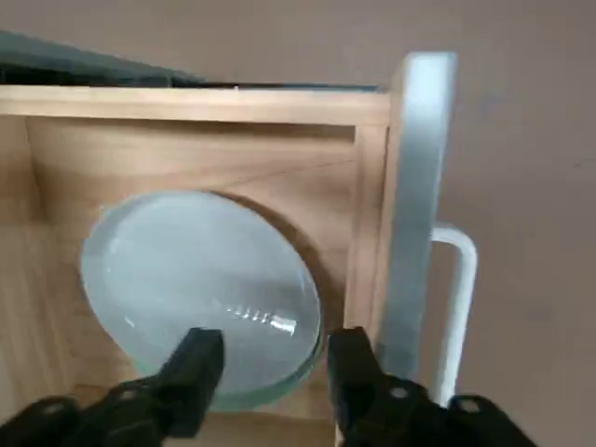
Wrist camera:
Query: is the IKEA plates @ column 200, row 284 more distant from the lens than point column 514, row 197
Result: No.
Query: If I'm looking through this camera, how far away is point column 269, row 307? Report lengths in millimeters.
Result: 275 millimeters.
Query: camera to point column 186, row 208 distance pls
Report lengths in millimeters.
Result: 262 millimeters.
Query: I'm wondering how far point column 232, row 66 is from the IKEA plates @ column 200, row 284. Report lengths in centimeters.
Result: 27.1 centimeters.
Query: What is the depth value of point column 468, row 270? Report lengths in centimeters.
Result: 18.5 centimeters.
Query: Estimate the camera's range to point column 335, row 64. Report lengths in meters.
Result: 0.400 meters.
